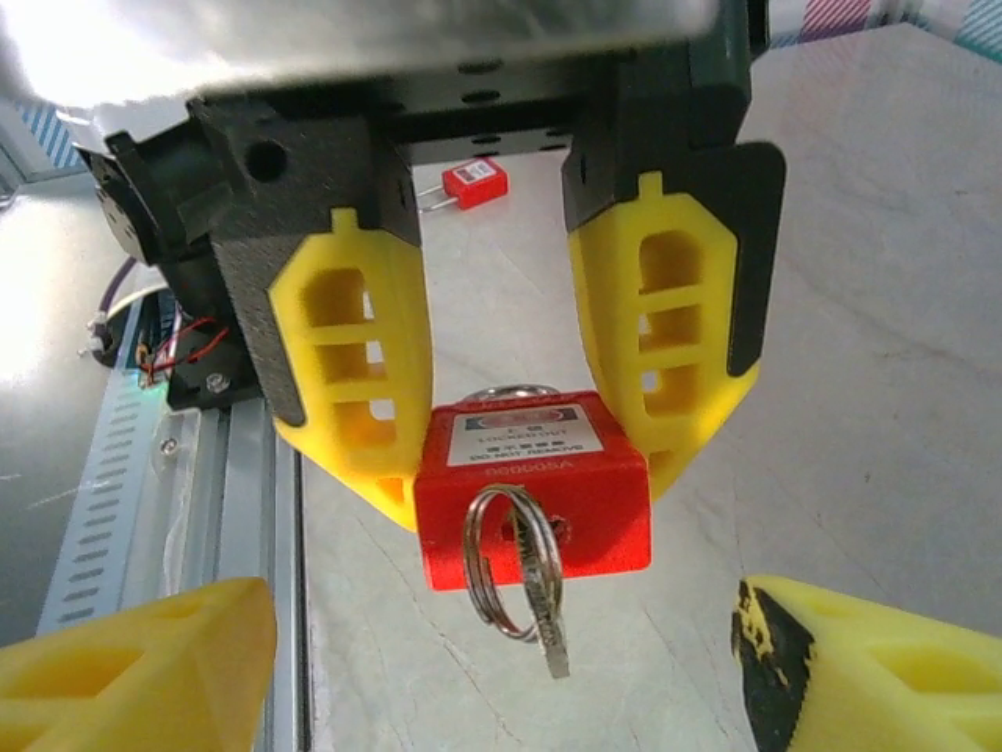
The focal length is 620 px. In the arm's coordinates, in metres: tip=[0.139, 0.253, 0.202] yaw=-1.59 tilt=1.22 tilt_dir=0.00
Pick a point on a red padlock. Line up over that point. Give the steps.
Red padlock: pixel (561, 447)
Where the gripper would land: (503, 610)
Error right in the image ≈ 0.010 m
Error up in the image ≈ 0.026 m
Image right, in the arm's axes = (cos(yaw), sin(yaw)) = (cos(-1.59), sin(-1.59)) = (-0.019, -1.000)
Image up, in the arm's axes = (-sin(yaw), cos(yaw)) = (1.000, -0.019)
Move = error right × image right + error up × image up = 0.010 × (-0.019, -1.000) + 0.026 × (1.000, -0.019) = (0.026, -0.010) m
Target = tip + move = (0.139, 0.253) + (0.026, -0.010) = (0.165, 0.243) m
Length of the move = √(0.026² + (-0.010)²) = 0.028 m
Already lined up (within 0.02 m)? 0.028 ≥ 0.02, so no
